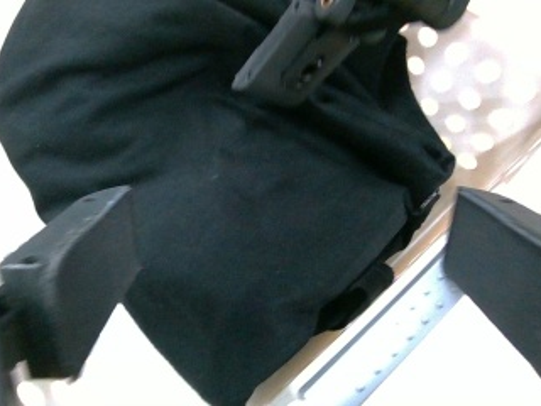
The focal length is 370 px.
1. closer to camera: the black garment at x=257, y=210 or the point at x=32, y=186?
the black garment at x=257, y=210
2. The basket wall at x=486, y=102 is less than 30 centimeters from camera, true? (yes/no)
yes
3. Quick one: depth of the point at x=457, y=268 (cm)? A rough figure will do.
9 centimeters
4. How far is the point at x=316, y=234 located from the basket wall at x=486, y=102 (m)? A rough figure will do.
0.09 meters
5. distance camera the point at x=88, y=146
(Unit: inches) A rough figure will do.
7 inches
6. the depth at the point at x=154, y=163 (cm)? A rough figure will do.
18 centimeters
